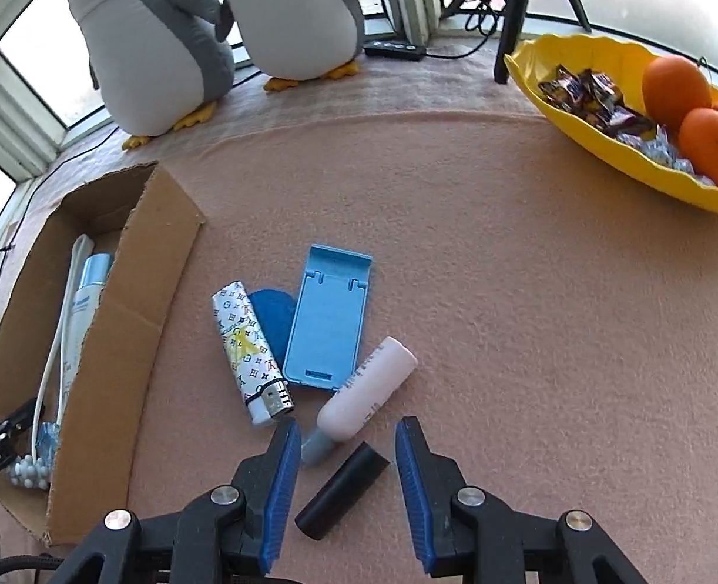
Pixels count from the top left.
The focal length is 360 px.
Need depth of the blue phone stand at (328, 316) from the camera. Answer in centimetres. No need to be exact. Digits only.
19
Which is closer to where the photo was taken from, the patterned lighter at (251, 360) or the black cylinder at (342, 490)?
black cylinder
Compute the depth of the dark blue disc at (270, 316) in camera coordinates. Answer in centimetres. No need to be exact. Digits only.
19
